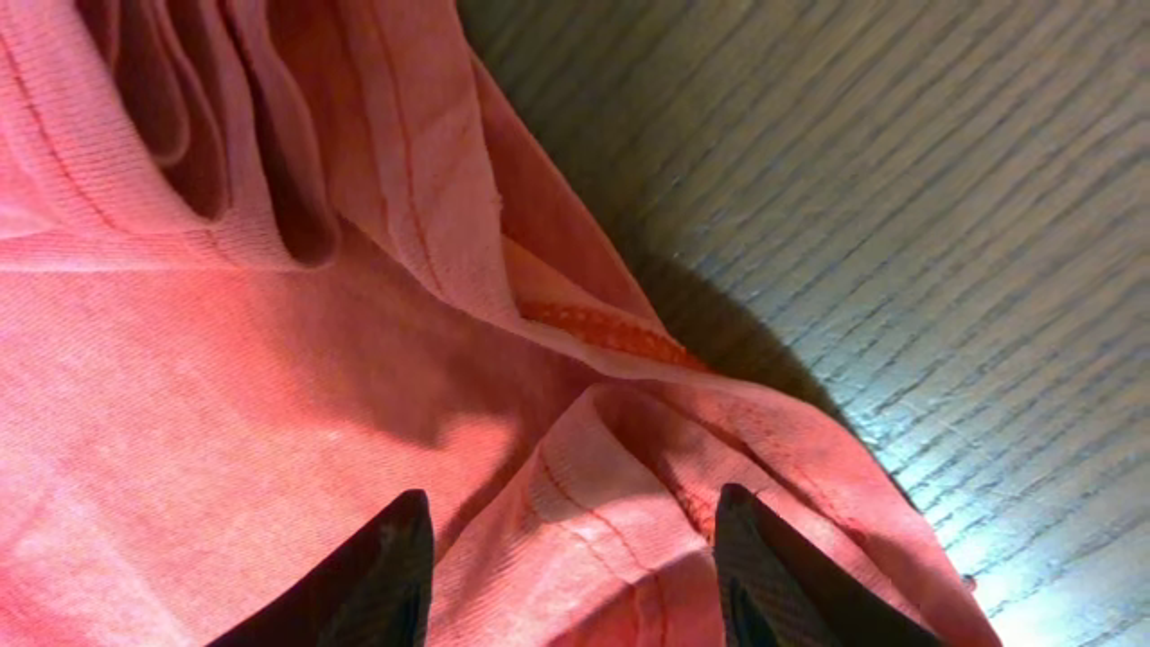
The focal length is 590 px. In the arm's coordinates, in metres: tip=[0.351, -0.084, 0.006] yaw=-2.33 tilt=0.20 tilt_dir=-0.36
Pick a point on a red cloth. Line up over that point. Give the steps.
Red cloth: at (329, 322)
Going straight down, the gripper lands at: (573, 505)
Error right in the image ≈ -0.045 m
Error up in the image ≈ 0.030 m
Image right, in the arm's axes = (cos(yaw), sin(yaw)) = (cos(-2.33), sin(-2.33)) = (-0.688, -0.725)
Image up, in the arm's axes = (-sin(yaw), cos(yaw)) = (0.725, -0.688)
Move = error right * image right + error up * image up = -0.045 * (-0.688, -0.725) + 0.030 * (0.725, -0.688) = (0.053, 0.012) m
Goal = tip + move = (0.351, -0.084) + (0.053, 0.012) = (0.404, -0.072) m
Length of the move = sqrt(0.053^2 + 0.012^2) = 0.054 m
Lined up before the move (within 0.02 m)? 0.054 >= 0.02, so no
